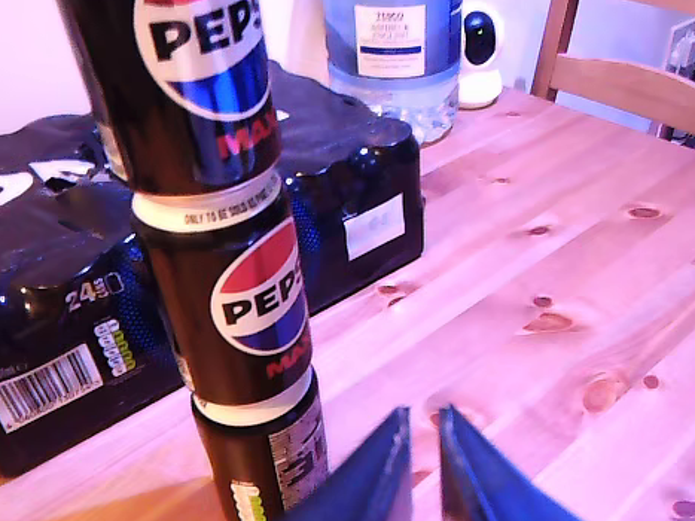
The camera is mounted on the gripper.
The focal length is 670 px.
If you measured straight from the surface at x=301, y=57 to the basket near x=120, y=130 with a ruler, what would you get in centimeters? not found
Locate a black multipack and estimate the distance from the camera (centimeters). x=36, y=288, 41.2 cm
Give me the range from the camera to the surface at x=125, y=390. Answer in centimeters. roughly 46.8 cm
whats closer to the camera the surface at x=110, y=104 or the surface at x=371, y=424 the surface at x=110, y=104
